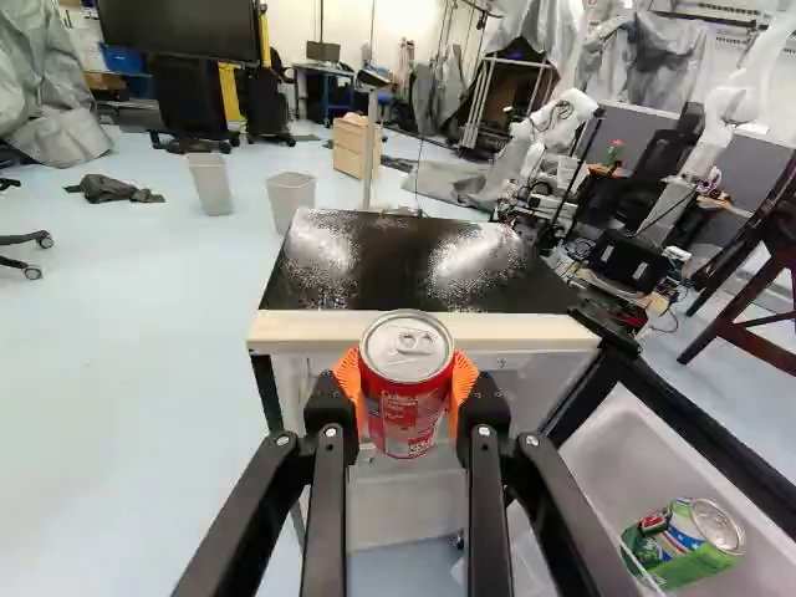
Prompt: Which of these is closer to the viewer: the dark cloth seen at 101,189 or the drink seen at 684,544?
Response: The drink

